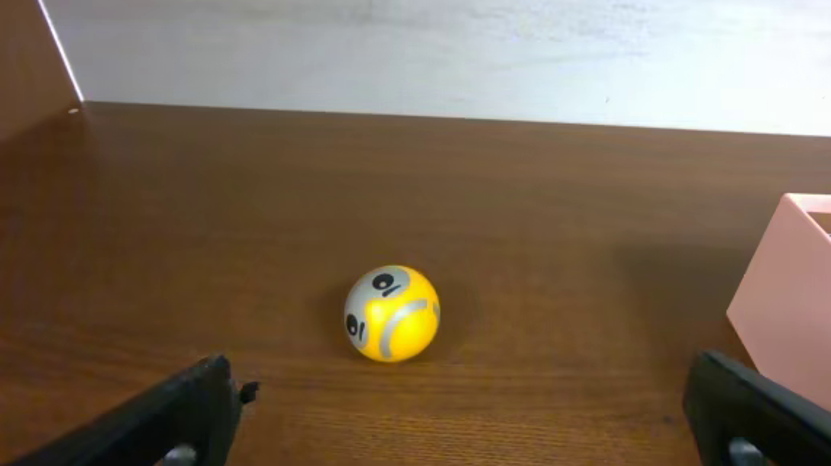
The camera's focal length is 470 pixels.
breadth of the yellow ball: 56mm.
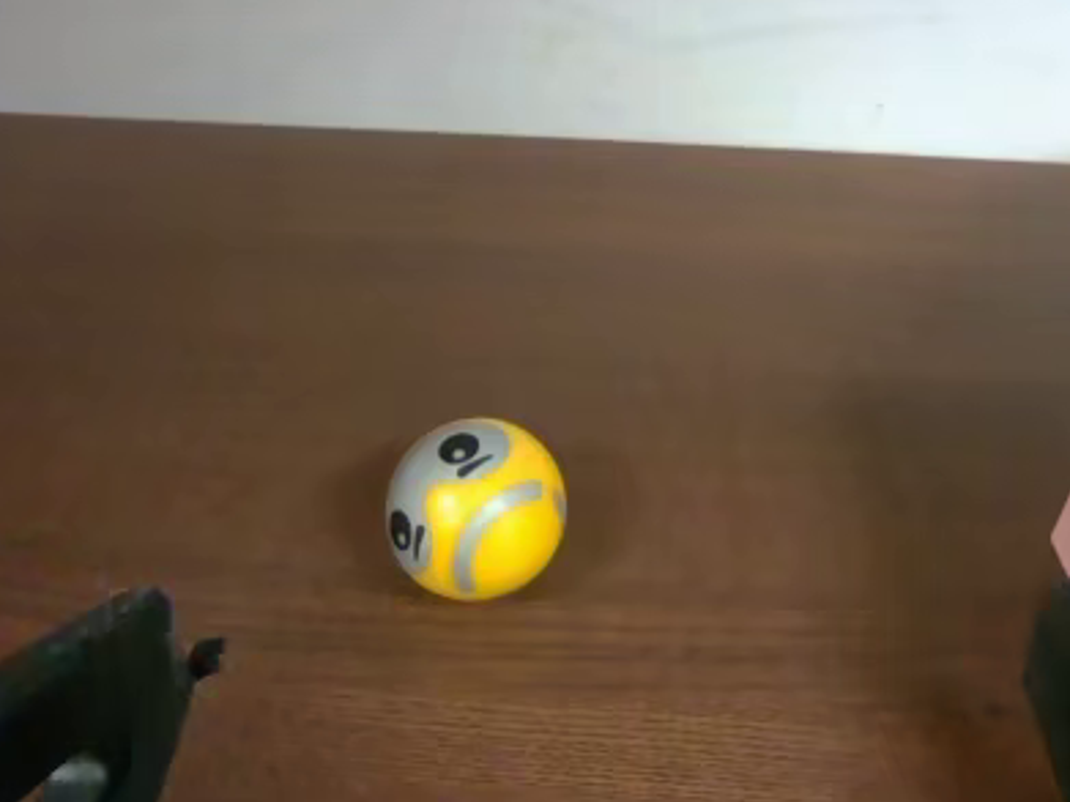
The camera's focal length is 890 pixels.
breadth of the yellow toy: 57mm.
